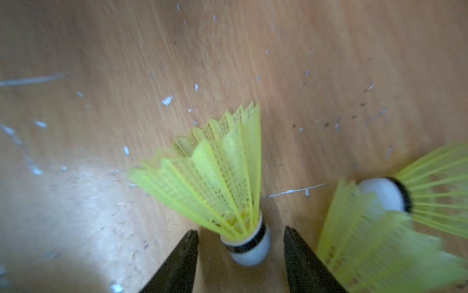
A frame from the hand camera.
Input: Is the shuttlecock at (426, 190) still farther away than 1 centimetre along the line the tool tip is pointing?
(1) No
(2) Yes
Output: 2
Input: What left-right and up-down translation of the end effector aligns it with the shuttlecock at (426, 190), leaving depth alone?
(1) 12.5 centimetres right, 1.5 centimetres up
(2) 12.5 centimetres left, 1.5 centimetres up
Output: 1
